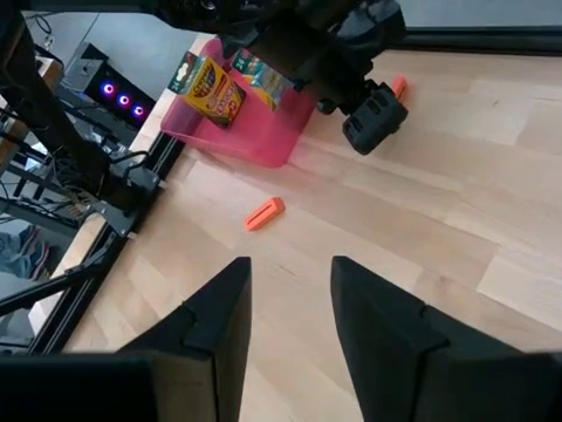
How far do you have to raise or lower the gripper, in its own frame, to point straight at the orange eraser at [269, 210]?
The up/down move of the end effector in its own frame that lines it up with the orange eraser at [269, 210] is 12 centimetres down.
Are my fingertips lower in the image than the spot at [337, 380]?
No.
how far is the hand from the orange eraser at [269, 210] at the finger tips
From the fingertips, the distance to the orange eraser at [269, 210] comes to 39 centimetres.
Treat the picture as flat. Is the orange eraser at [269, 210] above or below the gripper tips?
The orange eraser at [269, 210] appears above the gripper tips in the picture.
